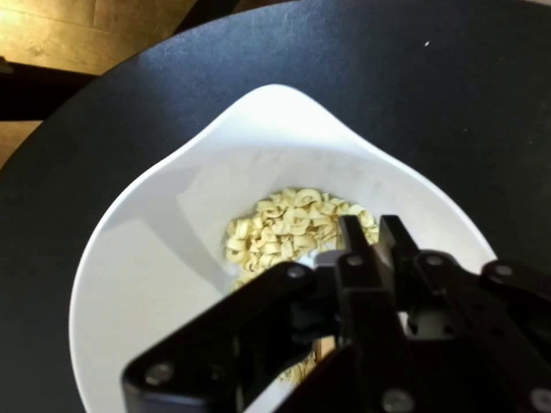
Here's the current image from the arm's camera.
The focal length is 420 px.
Checking the spot at (x=370, y=281) against the spot at (x=414, y=154), the farther from the camera turns out to be the spot at (x=414, y=154).
The camera is separated from the spot at (x=18, y=162) by 17.8 inches.
The spot at (x=45, y=393) has a depth from the camera of 19.4 inches.
The spot at (x=325, y=87) appears at a camera distance of 14.9 inches.
The estimated depth of the spot at (x=549, y=252) from the camera is 14.5 inches.
